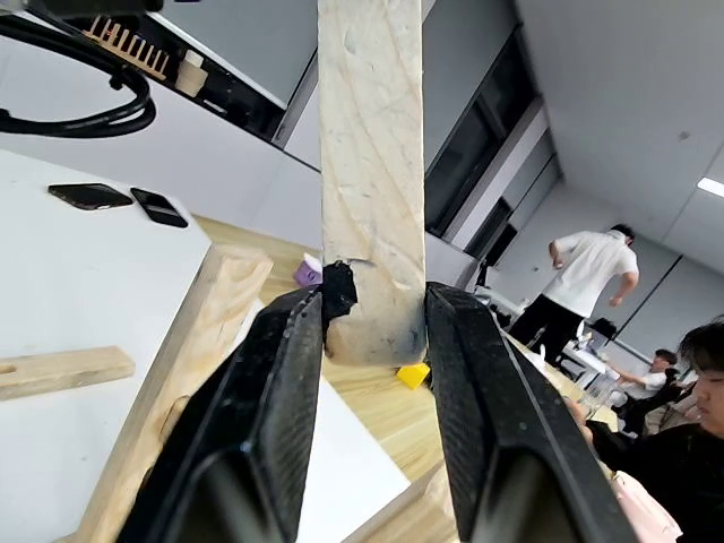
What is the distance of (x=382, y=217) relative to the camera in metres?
0.099

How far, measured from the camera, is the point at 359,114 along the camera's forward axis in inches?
4.03

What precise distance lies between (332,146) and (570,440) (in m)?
0.091

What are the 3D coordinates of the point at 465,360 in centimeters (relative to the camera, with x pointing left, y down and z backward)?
(-1.7, 1.4, -6.2)

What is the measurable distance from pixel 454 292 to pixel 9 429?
1.192 ft

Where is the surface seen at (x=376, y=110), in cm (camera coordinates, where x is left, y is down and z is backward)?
(-0.2, -5.1, -10.3)

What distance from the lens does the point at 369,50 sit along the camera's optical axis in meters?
0.104

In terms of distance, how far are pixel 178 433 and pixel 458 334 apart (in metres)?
0.052

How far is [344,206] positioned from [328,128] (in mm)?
24

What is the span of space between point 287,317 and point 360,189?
0.150 feet

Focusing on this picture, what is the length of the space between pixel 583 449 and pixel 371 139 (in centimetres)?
9.0

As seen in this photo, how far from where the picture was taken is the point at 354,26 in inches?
4.11

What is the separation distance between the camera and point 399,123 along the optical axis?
0.102 metres

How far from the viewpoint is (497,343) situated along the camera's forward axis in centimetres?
6.5

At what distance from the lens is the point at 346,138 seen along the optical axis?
0.334 feet

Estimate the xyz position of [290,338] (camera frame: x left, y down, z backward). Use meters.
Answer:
(0.016, 0.011, -0.068)

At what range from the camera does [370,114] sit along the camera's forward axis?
0.102 meters

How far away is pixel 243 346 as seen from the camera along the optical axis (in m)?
0.067
